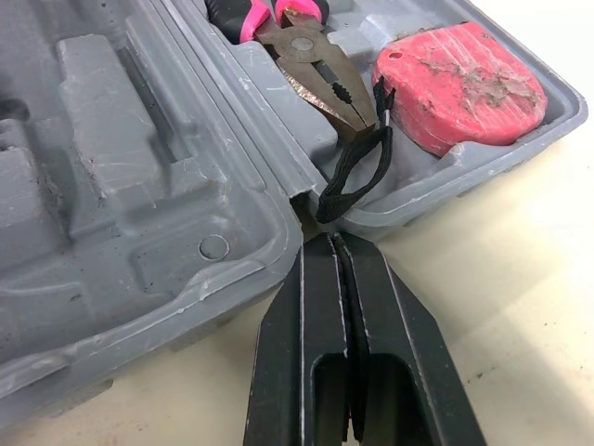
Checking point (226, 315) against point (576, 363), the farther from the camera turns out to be point (576, 363).
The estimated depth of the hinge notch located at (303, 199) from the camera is 4 inches.
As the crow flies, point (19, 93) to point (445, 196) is 5 inches.
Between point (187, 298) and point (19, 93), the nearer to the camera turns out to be point (187, 298).
